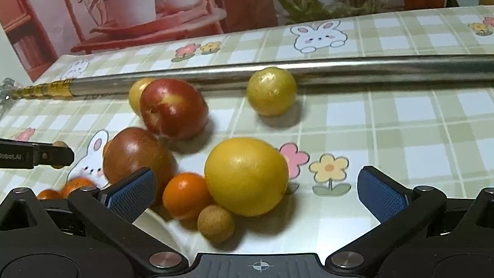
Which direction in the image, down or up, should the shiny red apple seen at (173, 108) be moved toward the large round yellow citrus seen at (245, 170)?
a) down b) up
a) down
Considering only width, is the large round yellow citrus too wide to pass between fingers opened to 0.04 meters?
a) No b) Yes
b) Yes
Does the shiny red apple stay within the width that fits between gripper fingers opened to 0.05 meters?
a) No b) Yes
a) No
